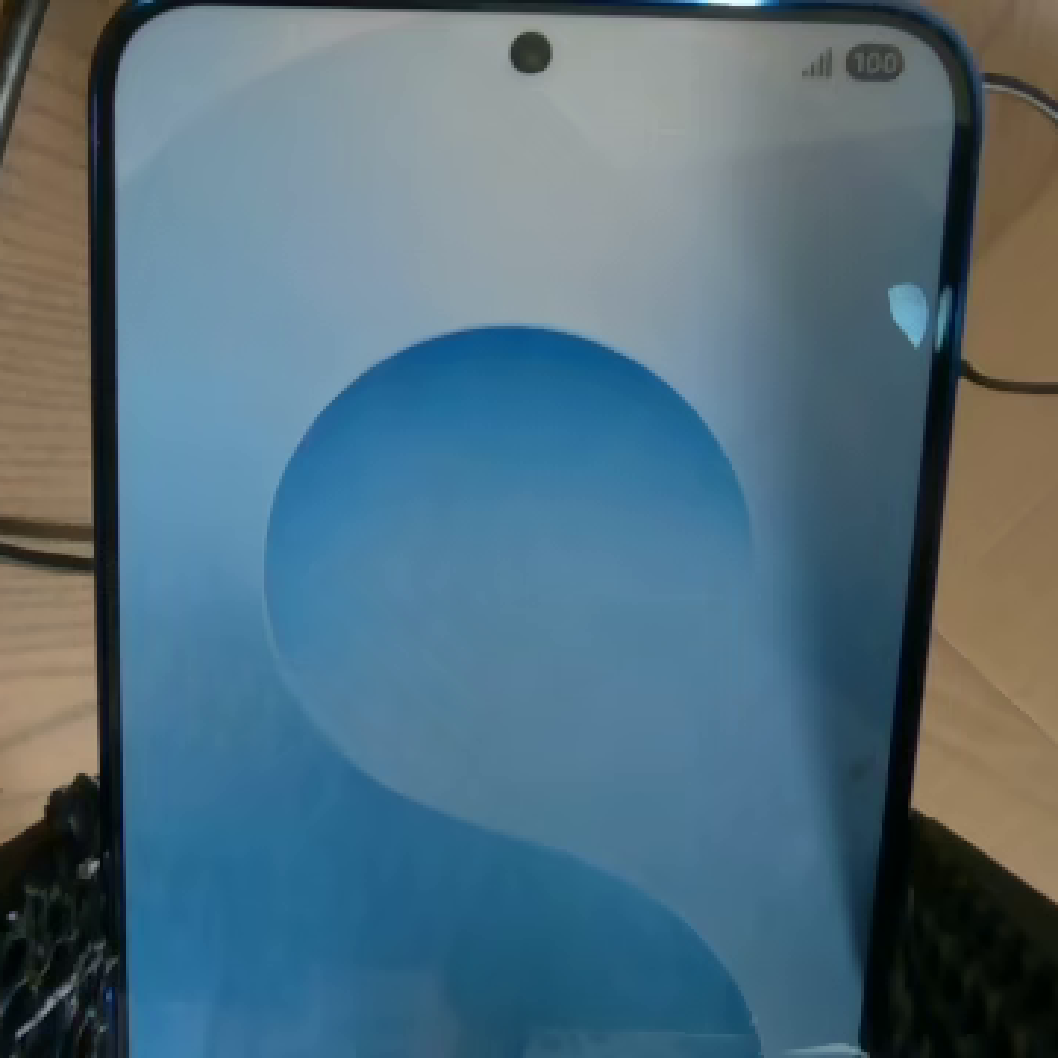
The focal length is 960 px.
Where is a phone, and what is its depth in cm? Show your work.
Location: (533, 248)
Endpoints: (101, 530), (936, 530)
Span in pixels = 936 − 101 = 835 px
Physical span ≈ 7.4 cm
Distance = focal length × physical span / span in pixels = 960 × 7.4 / 835 = 8.5 cm
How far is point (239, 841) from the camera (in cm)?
9.0
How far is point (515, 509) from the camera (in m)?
0.09
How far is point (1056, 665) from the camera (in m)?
0.74
